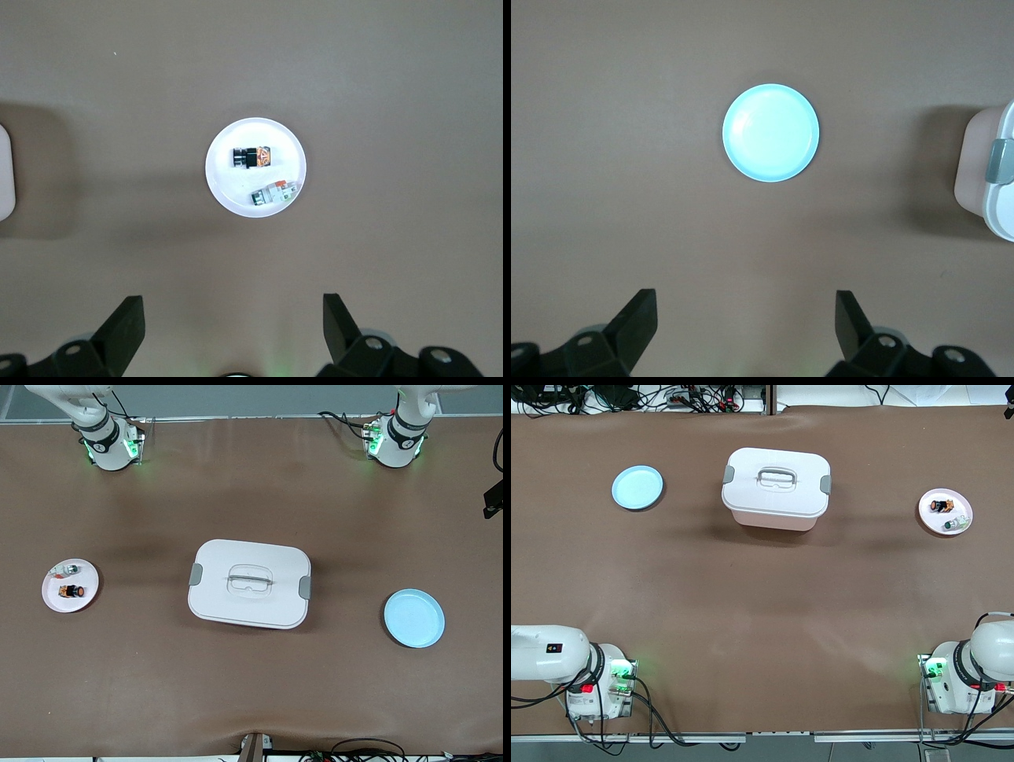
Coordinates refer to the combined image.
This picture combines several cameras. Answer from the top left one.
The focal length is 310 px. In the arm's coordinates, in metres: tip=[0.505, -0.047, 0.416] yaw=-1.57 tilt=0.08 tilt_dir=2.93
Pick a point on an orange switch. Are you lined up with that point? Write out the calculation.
Orange switch: at (251, 157)
Going straight down, the gripper lands at: (248, 178)
Error right in the picture ≈ 0.007 m
Error up in the picture ≈ 0.042 m
Picture right, in the arm's axes = (cos(yaw), sin(yaw)) = (cos(-1.57), sin(-1.57)) = (0.001, -1.000)
Picture up, in the arm's axes = (-sin(yaw), cos(yaw)) = (1.000, 0.001)
Move = error right × picture right + error up × picture up = 0.007 × (0.001, -1.000) + 0.042 × (1.000, 0.001) = (0.042, -0.007) m
Goal = tip + move = (0.505, -0.047) + (0.042, -0.007) = (0.547, -0.054) m
Distance to move = √(0.042² + (-0.007)²) = 0.043 m
Lined up (within 0.02 m)? 0.043 ≥ 0.02, so no
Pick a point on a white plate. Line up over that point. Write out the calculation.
White plate: at (224, 184)
Going straight down, the gripper lands at: (248, 178)
Error right in the picture ≈ -0.046 m
Error up in the picture ≈ -0.011 m
Picture right, in the arm's axes = (cos(yaw), sin(yaw)) = (cos(-1.57), sin(-1.57)) = (0.001, -1.000)
Picture up, in the arm's axes = (-sin(yaw), cos(yaw)) = (1.000, 0.001)
Move = error right × picture right + error up × picture up = -0.046 × (0.001, -1.000) + (-0.011) × (1.000, 0.001) = (-0.011, 0.046) m
Goal = tip + move = (0.505, -0.047) + (-0.011, 0.046) = (0.494, -0.001) m
Distance to move = √((-0.011)² + 0.046²) = 0.047 m
Lined up before moving (within 0.02 m)? 0.047 ≥ 0.02, so no
